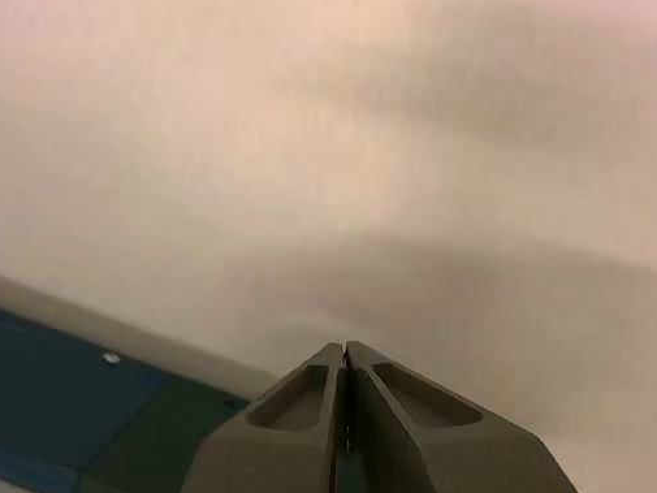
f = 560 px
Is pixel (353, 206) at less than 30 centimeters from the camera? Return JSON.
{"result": true}
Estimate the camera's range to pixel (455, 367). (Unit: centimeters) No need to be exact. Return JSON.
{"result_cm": 22}
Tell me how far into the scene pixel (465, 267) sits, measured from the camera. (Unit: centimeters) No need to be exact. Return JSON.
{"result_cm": 21}
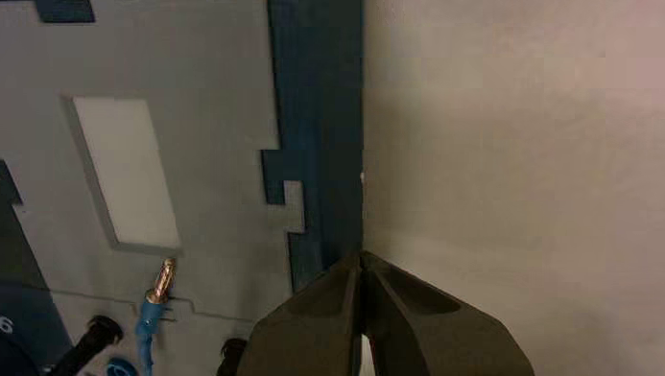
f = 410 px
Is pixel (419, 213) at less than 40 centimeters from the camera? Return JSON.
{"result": true}
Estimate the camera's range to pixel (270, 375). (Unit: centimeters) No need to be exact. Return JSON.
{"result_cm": 7}
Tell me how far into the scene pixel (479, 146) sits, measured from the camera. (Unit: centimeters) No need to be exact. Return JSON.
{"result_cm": 14}
